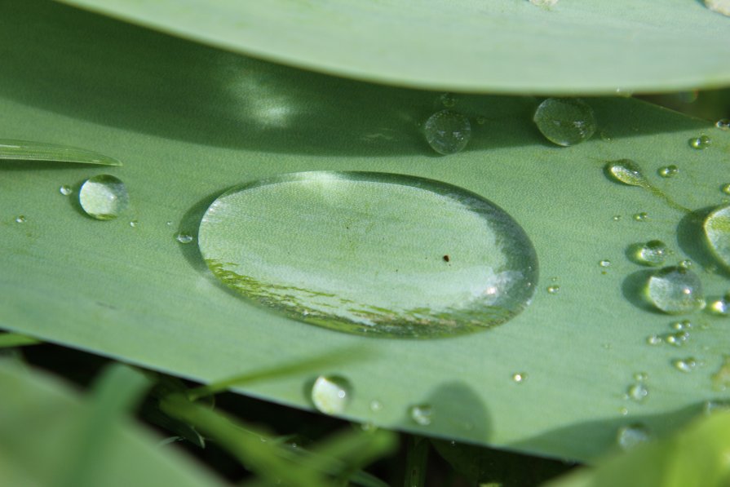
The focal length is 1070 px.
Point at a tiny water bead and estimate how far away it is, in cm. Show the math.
Pixel: (371, 252)
Opposite edges: (200, 232), (535, 274)
Apparent size = √((535 - 200)² + (274 - 232)²) = 338 px
True size ≈ 1.6 cm
Distance from the camera = focal length × true size / apparent size = 1070 × 1.6 / 338 = 5.1 cm
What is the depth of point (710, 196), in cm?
5.2
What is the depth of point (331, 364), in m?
0.04
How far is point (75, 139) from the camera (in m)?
0.05
